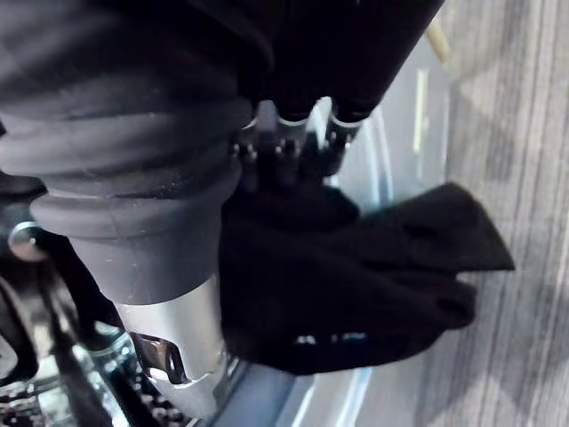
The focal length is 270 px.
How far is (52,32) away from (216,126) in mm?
26

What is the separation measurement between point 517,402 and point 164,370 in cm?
46.0

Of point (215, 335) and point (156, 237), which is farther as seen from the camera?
point (215, 335)

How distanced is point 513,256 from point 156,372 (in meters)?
0.44

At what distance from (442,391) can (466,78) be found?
1.540 feet

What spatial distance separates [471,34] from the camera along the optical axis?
40.6 centimetres

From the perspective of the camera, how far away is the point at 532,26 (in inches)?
13.82

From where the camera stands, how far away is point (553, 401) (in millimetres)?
306

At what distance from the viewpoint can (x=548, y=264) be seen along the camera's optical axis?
32.3 centimetres

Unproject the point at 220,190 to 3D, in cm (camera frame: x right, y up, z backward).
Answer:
(-1.3, 0.7, -6.0)

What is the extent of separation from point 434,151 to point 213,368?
0.45 meters

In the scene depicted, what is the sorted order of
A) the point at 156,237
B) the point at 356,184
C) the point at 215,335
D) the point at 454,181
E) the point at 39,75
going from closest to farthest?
the point at 39,75 → the point at 156,237 → the point at 215,335 → the point at 356,184 → the point at 454,181

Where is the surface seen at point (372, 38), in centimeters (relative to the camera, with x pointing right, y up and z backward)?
(2.3, 4.4, -6.4)

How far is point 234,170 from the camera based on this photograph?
0.06m

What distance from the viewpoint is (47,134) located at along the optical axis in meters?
0.04

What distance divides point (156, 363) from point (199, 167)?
55 millimetres

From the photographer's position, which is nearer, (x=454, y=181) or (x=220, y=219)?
(x=220, y=219)

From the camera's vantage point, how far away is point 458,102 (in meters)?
0.41

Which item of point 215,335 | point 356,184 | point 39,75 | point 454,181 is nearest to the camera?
point 39,75

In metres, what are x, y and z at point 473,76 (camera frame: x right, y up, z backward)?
(0.293, 0.221, -0.400)

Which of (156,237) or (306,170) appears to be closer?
(156,237)

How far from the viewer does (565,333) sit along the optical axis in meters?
0.30

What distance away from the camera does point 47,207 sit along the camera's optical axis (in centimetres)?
5.2
